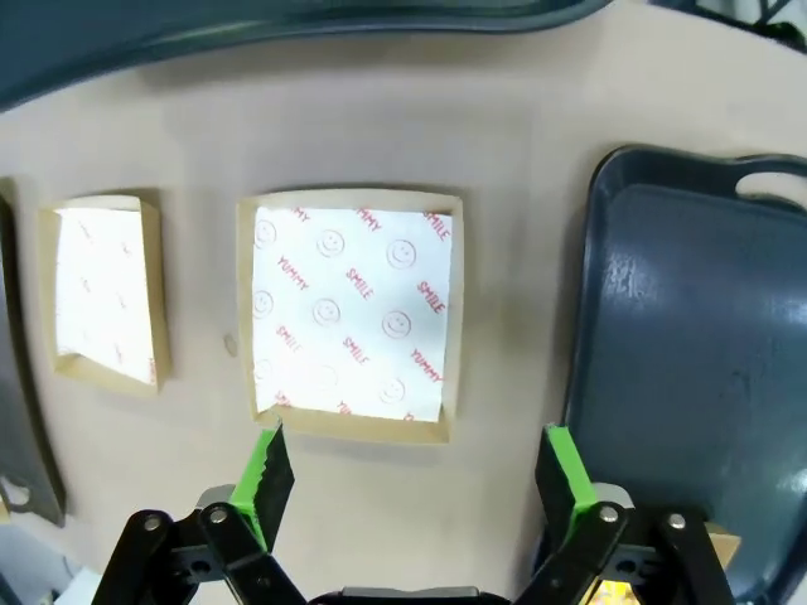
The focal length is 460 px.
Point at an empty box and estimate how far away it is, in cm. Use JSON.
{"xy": [346, 309], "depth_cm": 28.5}
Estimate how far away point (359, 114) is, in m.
0.256
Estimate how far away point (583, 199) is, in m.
0.247
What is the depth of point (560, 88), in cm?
23.4
